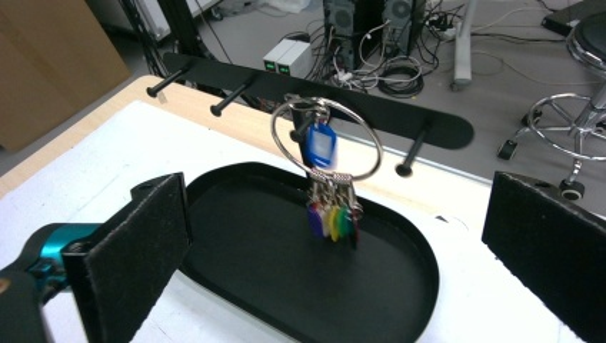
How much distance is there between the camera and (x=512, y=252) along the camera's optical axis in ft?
0.273

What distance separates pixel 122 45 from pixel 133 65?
335 millimetres

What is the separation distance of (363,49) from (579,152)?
39.79 inches

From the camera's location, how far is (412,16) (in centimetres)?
143.3

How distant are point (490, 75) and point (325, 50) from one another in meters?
0.797

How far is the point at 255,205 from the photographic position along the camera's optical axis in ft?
1.248

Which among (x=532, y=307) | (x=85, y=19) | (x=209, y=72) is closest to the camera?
(x=209, y=72)

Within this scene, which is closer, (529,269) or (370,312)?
(529,269)

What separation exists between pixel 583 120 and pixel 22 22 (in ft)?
7.492

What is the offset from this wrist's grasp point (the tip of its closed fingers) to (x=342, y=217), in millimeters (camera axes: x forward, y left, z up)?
(190, -30, -36)

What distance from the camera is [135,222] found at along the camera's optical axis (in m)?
0.067

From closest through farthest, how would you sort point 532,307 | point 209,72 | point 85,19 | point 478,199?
point 209,72 < point 532,307 < point 478,199 < point 85,19

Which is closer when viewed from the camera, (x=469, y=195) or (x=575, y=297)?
(x=575, y=297)

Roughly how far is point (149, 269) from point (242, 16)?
246.7 centimetres

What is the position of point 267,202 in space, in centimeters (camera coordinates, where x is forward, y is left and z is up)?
(37.9, 4.2, -3.6)

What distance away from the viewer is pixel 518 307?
0.906 feet

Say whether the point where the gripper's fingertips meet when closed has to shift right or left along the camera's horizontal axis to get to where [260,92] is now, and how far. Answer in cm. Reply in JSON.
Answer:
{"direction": "left", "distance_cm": 4.0}

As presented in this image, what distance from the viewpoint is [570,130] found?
1.042m

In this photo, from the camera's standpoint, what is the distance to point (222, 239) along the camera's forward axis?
1.174 ft

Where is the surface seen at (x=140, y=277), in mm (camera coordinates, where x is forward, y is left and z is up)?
(69, 36, -24)

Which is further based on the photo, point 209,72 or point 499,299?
point 499,299

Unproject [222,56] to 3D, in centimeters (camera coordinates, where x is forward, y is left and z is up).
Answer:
(190.3, 49.0, 71.3)

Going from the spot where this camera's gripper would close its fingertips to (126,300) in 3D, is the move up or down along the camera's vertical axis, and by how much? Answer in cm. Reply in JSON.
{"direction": "down", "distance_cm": 1.8}

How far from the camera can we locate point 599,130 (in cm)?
108.6

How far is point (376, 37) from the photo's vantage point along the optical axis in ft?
5.309

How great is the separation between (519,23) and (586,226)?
6.991ft

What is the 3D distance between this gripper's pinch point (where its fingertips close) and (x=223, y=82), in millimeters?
173
